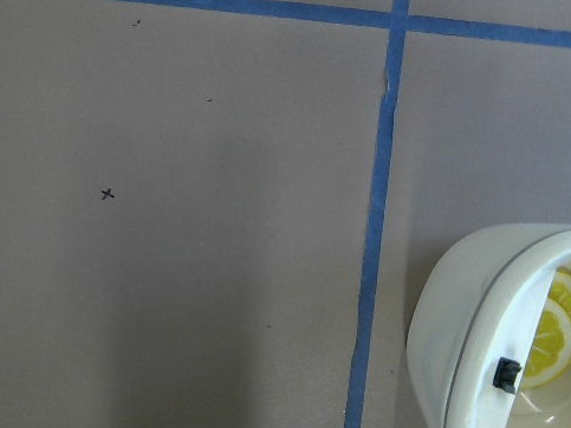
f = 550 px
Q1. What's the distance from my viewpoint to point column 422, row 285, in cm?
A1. Roughly 34.2 centimeters.

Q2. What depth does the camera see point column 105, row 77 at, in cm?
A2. Roughly 34.2 centimeters.

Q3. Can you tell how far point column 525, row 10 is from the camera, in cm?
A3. It's about 33.3 centimeters away.

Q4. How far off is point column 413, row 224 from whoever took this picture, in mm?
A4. Close to 340 millimeters.

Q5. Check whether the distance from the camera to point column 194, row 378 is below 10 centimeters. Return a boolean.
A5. False

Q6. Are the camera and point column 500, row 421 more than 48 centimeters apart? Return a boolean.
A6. False

